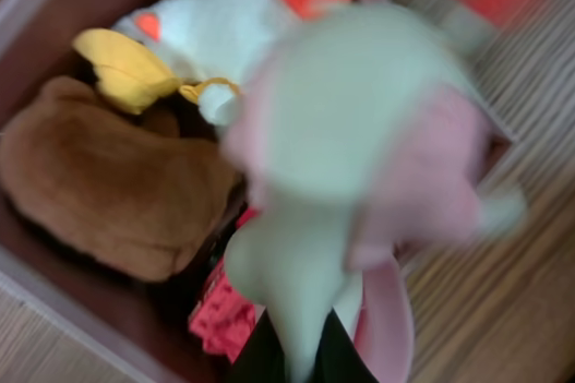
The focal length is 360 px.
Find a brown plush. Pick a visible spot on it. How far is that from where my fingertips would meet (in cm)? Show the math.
Where the fingertips would meet: pixel (299, 312), depth: about 9.5 cm
Brown plush: pixel (121, 187), depth: about 15.1 cm
Forward = object depth - fingertip depth = 15.1 - 9.5 = 5.6 cm
Right of the fingertips: about -7.7 cm
Down from the fingertips: about -3.4 cm
Distance = sqrt(forward^2 + right^2 + down^2) = sqrt(5.6^2 + (-7.7)^2 + (-3.4)^2) = 10.1 cm
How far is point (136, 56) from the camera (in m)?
0.170
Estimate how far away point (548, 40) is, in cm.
24.5
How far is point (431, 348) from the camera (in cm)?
26.9
